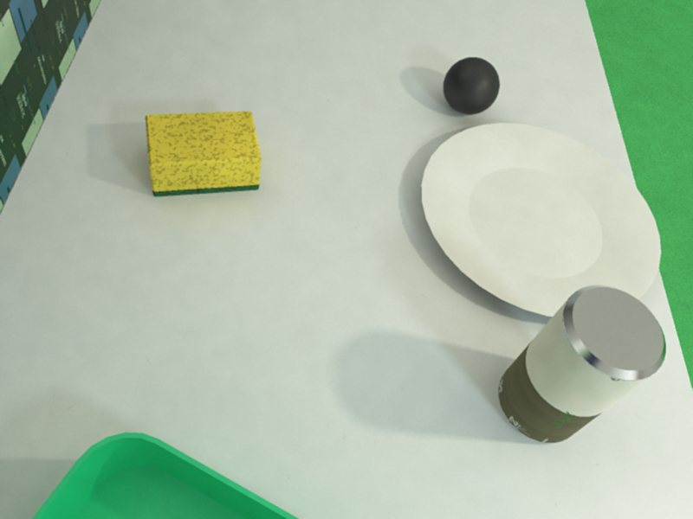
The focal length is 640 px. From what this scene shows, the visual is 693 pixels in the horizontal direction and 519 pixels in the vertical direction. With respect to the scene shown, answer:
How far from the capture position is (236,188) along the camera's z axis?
1.822 feet

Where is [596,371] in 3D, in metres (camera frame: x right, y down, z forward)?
(0.148, 0.066, 0.378)

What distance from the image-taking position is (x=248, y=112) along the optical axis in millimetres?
559

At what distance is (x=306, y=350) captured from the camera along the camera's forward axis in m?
0.484

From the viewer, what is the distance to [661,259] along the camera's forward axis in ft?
5.277

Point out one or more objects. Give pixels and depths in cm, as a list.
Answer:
- ball (471, 86): 62.2 cm
- sponge (203, 153): 52.4 cm
- plate (538, 216): 59.5 cm
- can (581, 363): 38.2 cm

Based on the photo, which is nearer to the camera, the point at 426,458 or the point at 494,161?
the point at 426,458

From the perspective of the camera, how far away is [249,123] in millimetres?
552

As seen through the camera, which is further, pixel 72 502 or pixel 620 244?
pixel 620 244

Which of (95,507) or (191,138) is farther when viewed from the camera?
(191,138)

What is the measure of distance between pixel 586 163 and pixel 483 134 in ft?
0.350

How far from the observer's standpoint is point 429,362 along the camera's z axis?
49.5 cm

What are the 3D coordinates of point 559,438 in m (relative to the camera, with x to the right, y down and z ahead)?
(0.153, 0.130, 0.461)

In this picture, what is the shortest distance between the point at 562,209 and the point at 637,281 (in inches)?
3.78

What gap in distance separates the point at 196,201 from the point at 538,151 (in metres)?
0.336

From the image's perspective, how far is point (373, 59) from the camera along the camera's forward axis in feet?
2.276

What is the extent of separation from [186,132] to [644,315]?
37.4cm

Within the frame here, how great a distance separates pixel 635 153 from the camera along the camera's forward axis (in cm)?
182.5
